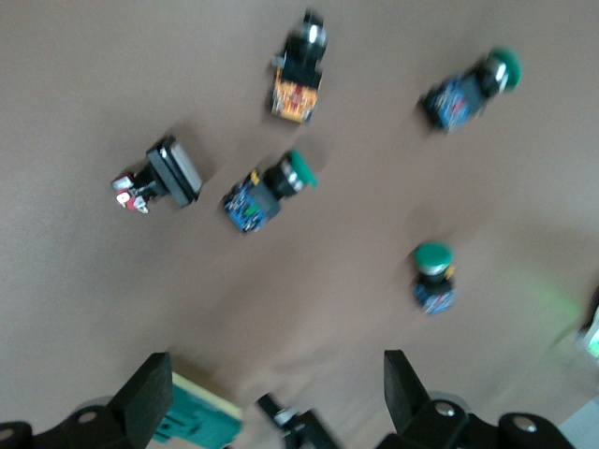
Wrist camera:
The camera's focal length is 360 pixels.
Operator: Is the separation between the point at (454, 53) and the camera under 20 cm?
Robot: No
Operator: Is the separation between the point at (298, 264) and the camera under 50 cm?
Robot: Yes
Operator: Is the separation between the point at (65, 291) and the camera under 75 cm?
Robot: Yes
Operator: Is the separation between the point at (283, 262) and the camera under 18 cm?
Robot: No
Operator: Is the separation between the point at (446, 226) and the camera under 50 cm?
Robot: Yes
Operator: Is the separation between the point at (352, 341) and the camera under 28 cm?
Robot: No
